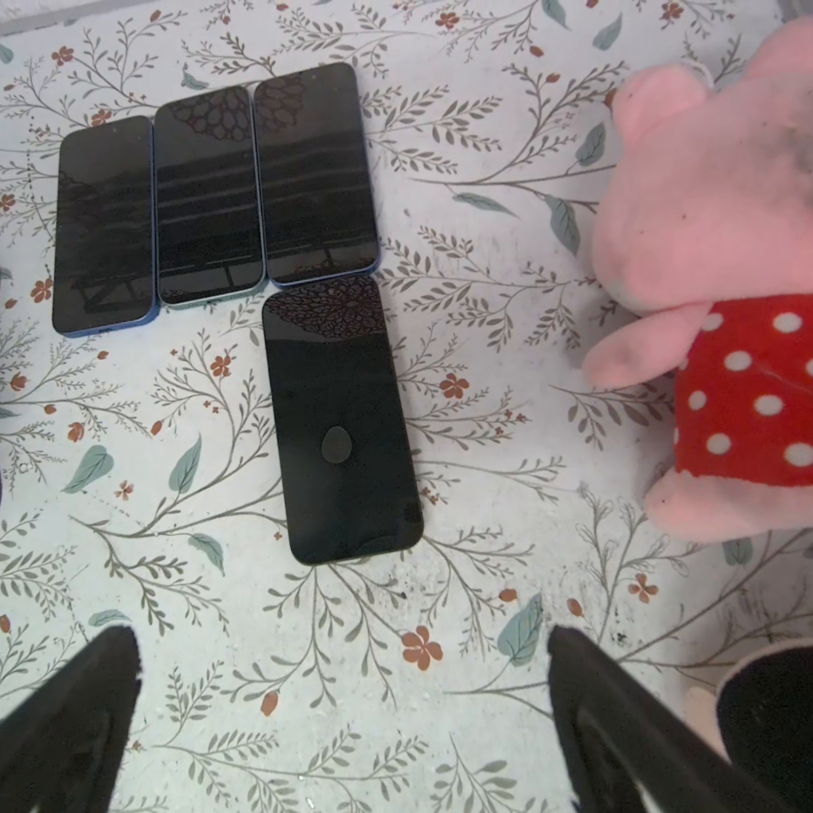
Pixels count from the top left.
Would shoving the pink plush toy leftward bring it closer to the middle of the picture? Yes.
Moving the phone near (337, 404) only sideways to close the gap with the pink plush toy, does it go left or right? Right.
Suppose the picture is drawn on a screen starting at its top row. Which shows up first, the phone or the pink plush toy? The pink plush toy.
